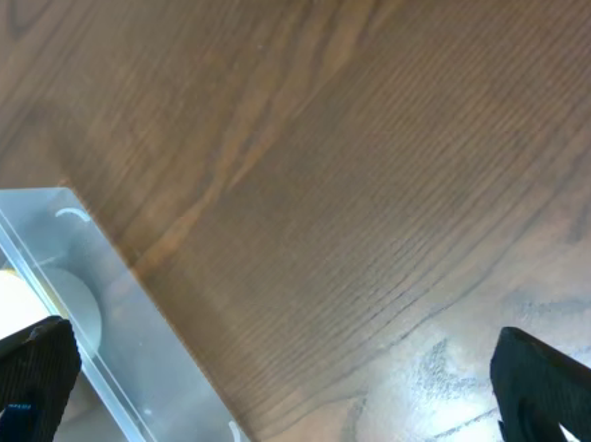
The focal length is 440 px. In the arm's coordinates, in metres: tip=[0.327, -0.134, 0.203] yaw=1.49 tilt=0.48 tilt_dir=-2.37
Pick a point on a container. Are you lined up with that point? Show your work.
Container: pixel (48, 227)
Spot straight below the gripper: (395, 216)
Gap right in the picture ≈ -0.316 m
Gap up in the picture ≈ -0.029 m
Picture right, in the arm's axes = (cos(yaw), sin(yaw)) = (cos(1.49), sin(1.49)) = (0.081, 0.997)
Picture up, in the arm's axes = (-sin(yaw), cos(yaw)) = (-0.997, 0.081)
Move = gap right × picture right + gap up × picture up = -0.316 × (0.081, 0.997) + (-0.029) × (-0.997, 0.081) = (0.003, -0.317) m
Target = tip + move = (0.327, -0.134) + (0.003, -0.317) = (0.330, -0.451) m
Distance to move = √(0.003² + (-0.317)²) = 0.317 m
Lined up (within 0.02 m)? 0.317 ≥ 0.02, so no
